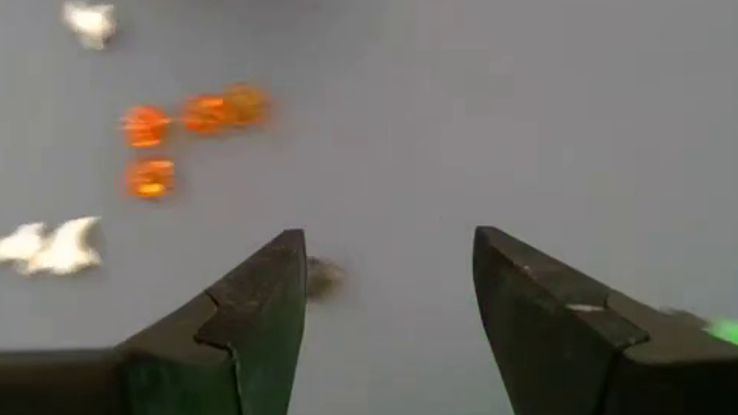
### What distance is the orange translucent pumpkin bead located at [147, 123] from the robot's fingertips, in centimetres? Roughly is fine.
20

